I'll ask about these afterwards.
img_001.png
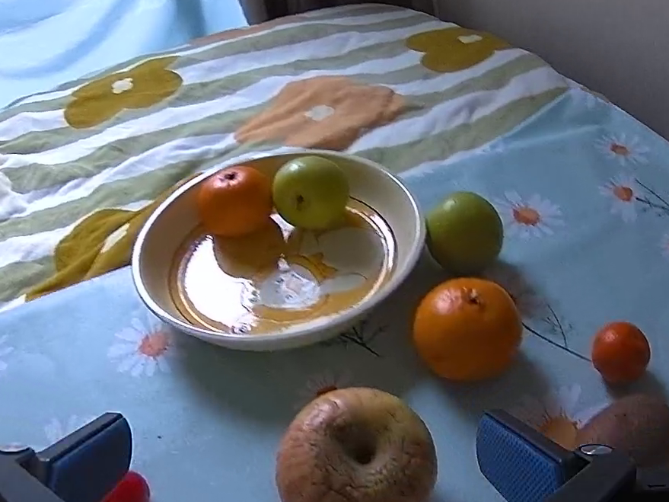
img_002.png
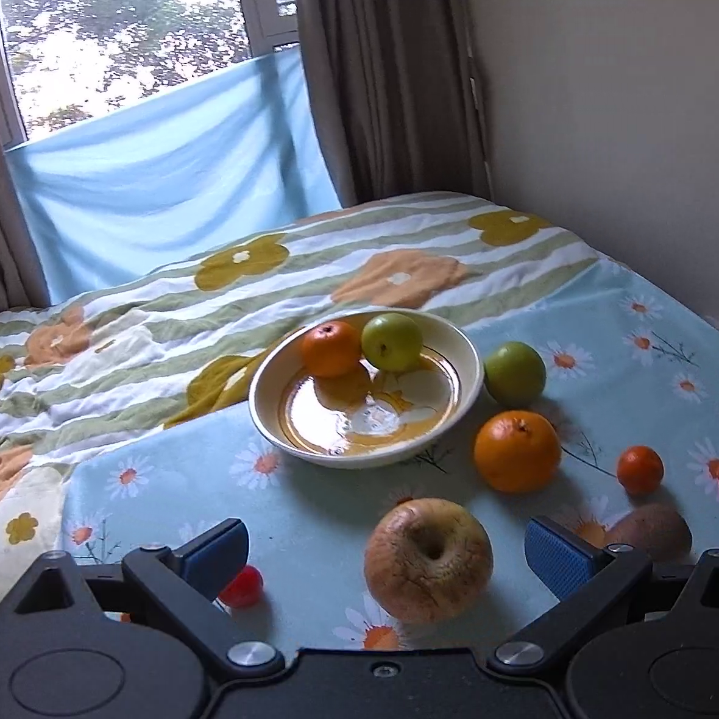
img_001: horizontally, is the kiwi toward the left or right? right
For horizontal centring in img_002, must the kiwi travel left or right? left
